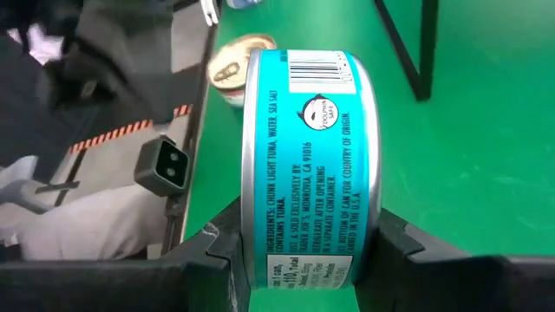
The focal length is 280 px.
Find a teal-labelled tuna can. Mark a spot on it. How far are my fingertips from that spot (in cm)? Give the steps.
Where the fingertips would meet: pixel (303, 201), depth ≈ 10.9 cm
Teal-labelled tuna can: pixel (310, 181), depth ≈ 7.1 cm
Forward = object depth − fingertip depth = 7.1 − 10.9 = -3.8 cm
Right of the fingertips ≈ -0.2 cm
Down from the fingertips ≈ -1.1 cm
Straight-line distance = √(forward² + right² + down²) = √((-3.8)² + (-0.2)² + (-1.1)²) = 4.0 cm
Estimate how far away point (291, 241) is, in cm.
7.5
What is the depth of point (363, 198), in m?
0.072
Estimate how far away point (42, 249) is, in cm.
67.8
